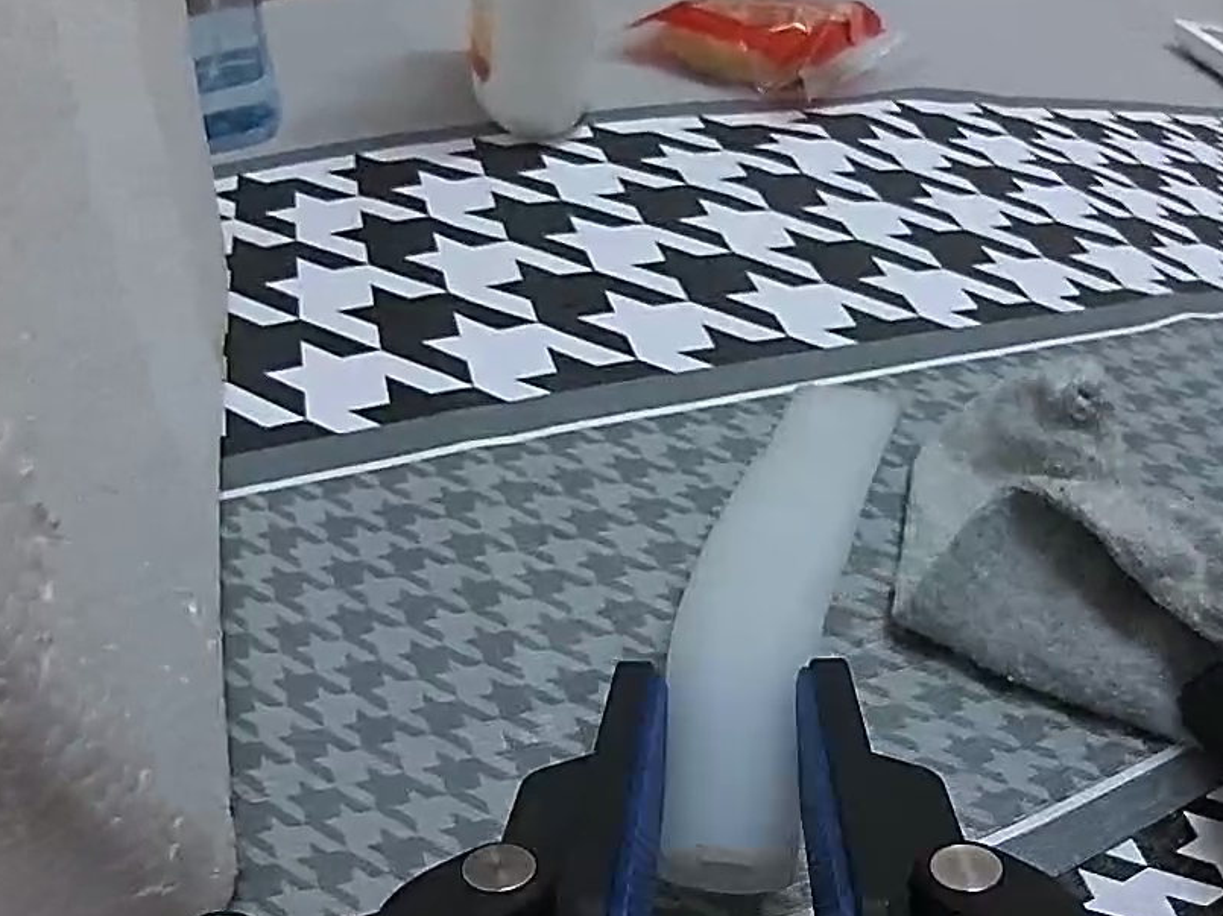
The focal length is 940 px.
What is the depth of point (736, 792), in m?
0.120
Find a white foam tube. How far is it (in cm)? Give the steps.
Pixel: (766, 579)
Edges: (678, 617), (815, 648)
Size in pixels = √((815 − 678)² + (648 − 617)²) = 140 px
Actual size ≈ 2.1 cm
Depth = focal length × actual size / size in pixels = 940 × 2.1 / 140 = 14.1 cm
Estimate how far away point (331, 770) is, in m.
0.130
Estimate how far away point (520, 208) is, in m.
0.239
